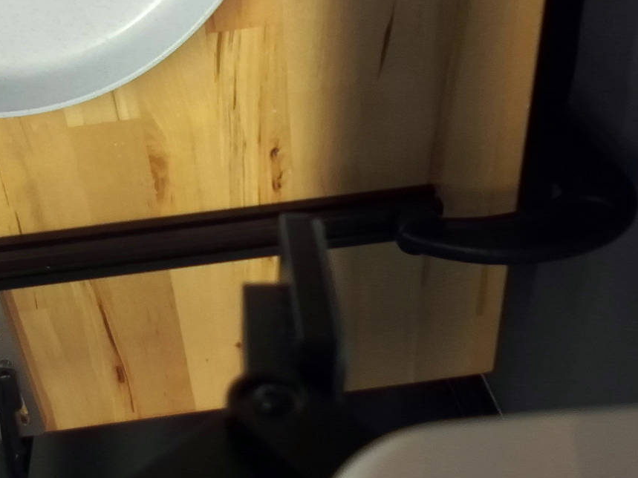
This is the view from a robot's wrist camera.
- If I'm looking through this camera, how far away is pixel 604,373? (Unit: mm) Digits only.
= 528
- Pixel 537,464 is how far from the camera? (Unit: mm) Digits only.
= 76
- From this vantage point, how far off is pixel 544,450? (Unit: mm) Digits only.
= 77
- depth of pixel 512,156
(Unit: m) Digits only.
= 0.423
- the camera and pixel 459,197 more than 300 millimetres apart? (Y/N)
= Y
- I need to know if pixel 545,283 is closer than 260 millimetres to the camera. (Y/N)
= N
